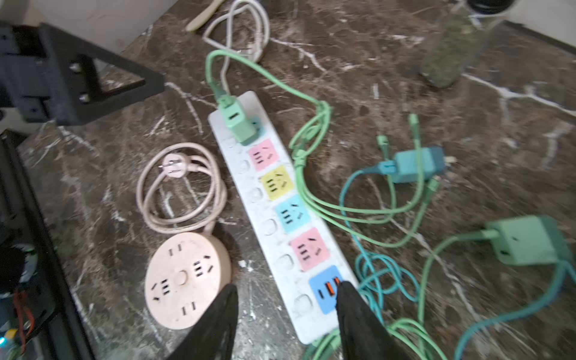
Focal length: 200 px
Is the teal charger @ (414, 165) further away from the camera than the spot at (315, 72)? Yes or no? no
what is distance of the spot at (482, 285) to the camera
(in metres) Looks like 0.212 m.
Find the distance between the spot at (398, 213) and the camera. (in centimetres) It's roughly 24.6 cm from the lens.
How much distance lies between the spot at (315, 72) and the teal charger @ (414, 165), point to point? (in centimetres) Around 20.4 cm, point to point.
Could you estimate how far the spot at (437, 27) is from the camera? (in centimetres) The depth is 31.0 cm.
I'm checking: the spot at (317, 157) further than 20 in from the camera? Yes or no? no
